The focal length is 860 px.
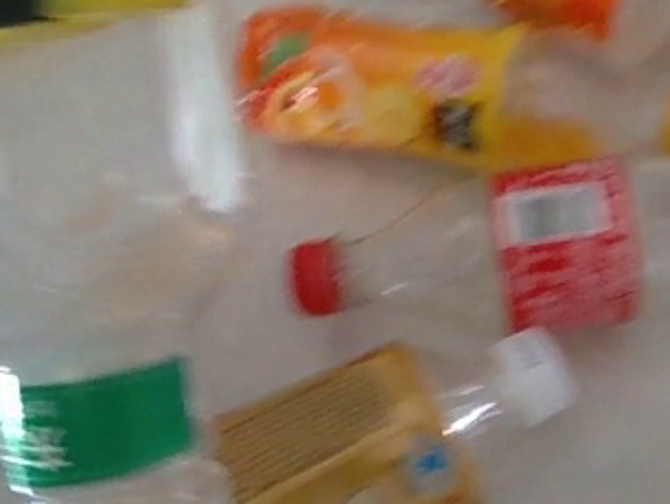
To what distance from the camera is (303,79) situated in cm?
37.3

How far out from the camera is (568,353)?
329mm

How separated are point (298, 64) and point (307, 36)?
0.013m

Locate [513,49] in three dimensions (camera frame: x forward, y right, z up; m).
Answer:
(0.342, 0.072, 0.081)

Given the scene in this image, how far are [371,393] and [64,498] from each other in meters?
0.128

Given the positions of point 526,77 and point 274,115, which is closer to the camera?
point 526,77

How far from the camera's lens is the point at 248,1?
19.71 inches

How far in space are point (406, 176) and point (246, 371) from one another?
0.381 ft

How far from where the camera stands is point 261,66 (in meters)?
0.382

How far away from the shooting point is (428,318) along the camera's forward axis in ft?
1.160

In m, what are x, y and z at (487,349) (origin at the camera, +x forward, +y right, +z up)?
(0.339, 0.061, -0.039)

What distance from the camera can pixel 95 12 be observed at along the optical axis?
4.80 inches

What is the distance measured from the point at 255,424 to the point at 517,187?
122 mm

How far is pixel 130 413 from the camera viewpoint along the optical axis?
0.513 ft

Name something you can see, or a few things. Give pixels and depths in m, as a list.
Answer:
- white cap (533, 375): 0.281 m
- green label (97, 424): 0.154 m

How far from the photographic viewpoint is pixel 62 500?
0.513ft

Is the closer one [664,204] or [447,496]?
[447,496]

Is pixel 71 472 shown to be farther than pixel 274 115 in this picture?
No
